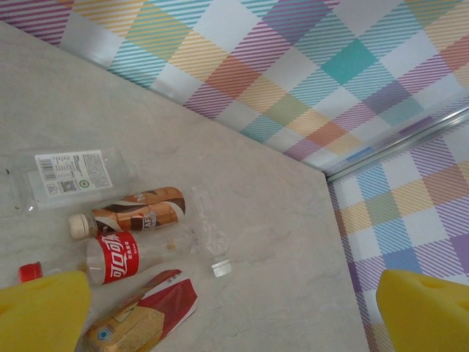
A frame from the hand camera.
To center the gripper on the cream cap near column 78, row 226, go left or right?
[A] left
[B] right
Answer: A
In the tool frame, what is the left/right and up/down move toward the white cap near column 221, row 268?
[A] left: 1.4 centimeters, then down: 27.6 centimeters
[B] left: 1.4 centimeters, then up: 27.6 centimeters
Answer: A
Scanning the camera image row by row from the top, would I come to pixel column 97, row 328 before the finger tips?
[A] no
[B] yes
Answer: A
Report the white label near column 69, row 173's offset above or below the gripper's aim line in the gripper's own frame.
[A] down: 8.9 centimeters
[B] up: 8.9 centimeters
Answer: A
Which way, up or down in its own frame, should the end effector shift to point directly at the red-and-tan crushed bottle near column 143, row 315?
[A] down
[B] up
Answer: A
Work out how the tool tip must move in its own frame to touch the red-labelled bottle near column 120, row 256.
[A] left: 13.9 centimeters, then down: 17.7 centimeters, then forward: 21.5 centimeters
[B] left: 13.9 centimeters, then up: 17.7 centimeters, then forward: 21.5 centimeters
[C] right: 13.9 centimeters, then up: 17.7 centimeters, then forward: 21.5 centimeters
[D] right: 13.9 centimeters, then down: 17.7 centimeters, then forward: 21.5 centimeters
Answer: A
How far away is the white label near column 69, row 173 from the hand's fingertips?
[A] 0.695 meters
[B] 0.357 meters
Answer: B
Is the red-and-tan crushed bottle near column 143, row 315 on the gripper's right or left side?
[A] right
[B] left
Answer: B
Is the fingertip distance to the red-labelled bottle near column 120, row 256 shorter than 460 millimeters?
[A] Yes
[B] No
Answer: A
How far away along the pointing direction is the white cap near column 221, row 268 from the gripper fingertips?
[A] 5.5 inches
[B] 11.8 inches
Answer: B
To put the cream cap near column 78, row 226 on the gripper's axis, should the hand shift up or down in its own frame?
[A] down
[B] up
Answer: A
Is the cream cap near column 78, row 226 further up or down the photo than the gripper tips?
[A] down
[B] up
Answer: B
